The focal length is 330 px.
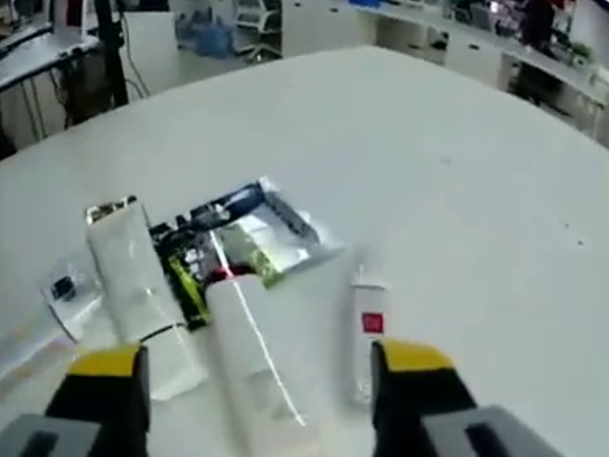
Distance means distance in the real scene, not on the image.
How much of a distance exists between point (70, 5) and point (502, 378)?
0.826 m

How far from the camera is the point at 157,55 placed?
1754mm

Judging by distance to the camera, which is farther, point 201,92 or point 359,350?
point 201,92

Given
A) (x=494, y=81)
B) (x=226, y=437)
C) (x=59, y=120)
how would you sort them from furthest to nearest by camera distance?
(x=494, y=81) → (x=59, y=120) → (x=226, y=437)

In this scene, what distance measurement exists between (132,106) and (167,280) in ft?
1.390

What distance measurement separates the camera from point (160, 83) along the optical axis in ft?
6.207

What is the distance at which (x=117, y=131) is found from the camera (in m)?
0.423

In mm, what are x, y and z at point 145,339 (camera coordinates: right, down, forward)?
(-96, 71, 176)

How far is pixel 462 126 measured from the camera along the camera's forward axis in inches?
20.02

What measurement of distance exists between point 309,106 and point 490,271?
0.375 metres

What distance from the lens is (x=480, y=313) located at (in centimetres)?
24.1

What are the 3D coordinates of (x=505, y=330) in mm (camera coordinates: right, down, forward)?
(172, 88, 228)

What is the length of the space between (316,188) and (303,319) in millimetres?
158

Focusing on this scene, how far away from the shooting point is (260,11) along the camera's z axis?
8.832ft

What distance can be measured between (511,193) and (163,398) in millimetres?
441

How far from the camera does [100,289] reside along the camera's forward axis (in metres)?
0.222

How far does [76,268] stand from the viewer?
23.6cm

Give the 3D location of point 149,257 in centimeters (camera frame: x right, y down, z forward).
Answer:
(-11.7, 2.4, 22.8)

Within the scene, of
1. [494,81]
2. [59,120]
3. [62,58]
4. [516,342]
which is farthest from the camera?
[494,81]

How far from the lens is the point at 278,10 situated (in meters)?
2.696

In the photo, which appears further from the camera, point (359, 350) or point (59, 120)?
point (59, 120)

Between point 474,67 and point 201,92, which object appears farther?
point 474,67

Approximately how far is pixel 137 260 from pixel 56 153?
315 mm
